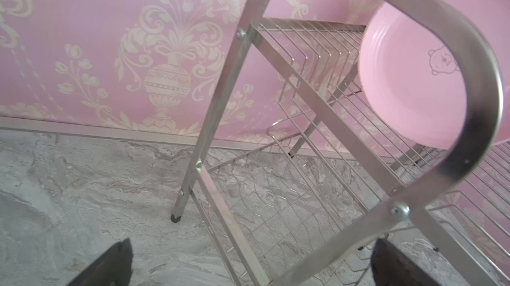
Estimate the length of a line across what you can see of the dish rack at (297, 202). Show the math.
True size: about 24.6 cm
Edge pixels: (198, 139), (496, 130)
Apparent size = sqrt((496 - 198)^2 + (139 - 130)^2) = 298 px
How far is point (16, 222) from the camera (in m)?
0.326
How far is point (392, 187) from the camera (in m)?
0.141
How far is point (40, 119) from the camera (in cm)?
44.9
